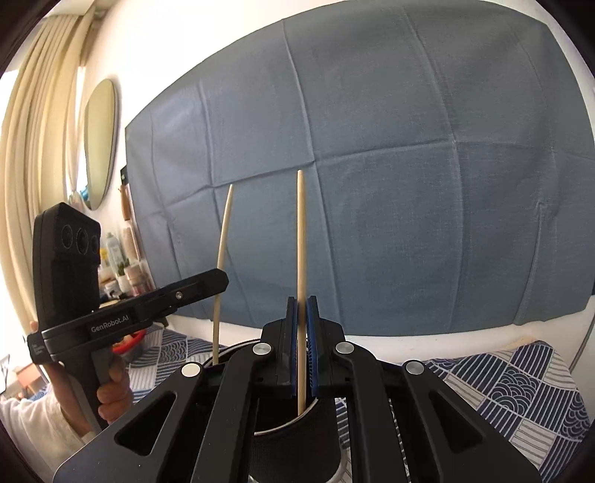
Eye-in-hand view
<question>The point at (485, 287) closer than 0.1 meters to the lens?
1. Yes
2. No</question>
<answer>2</answer>
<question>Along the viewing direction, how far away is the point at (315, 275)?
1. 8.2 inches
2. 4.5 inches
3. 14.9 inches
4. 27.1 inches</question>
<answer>3</answer>
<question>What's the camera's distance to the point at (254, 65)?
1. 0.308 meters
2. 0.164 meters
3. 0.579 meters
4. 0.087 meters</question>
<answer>1</answer>
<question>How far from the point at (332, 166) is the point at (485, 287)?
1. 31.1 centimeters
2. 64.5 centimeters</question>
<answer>1</answer>
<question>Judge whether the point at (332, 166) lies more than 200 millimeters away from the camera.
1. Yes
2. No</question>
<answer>1</answer>
